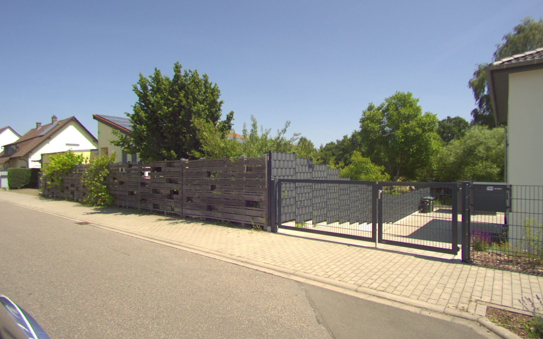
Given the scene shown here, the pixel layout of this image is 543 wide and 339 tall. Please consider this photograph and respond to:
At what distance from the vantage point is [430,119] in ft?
104

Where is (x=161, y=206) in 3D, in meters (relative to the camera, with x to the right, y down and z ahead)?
(-3.86, 1.24, 10.54)

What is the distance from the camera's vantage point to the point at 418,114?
105 ft

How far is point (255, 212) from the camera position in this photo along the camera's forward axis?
25.8ft

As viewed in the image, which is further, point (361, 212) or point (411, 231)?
point (411, 231)

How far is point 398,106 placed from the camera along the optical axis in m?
33.1

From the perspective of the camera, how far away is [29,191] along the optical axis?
23.6m

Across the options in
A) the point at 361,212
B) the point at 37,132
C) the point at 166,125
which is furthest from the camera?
the point at 37,132

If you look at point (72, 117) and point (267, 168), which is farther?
point (72, 117)

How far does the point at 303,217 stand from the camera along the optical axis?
28.6 ft

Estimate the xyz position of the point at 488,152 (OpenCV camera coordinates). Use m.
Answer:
(19.86, -1.54, 28.19)

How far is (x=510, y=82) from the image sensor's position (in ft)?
29.0

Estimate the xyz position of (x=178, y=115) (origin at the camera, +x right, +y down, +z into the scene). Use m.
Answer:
(-3.29, -1.86, 10.61)

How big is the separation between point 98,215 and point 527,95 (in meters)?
14.1

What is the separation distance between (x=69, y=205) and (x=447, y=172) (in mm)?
33011

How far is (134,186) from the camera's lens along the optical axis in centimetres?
1173

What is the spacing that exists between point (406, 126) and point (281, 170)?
27211mm

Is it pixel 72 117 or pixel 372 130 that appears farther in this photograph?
pixel 72 117

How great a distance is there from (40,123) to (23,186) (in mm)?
25198

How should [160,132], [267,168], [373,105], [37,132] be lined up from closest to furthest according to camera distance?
[267,168], [160,132], [373,105], [37,132]

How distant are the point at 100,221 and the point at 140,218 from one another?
3.87 ft

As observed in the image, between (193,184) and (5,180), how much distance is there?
2970 cm

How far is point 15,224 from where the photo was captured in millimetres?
8937
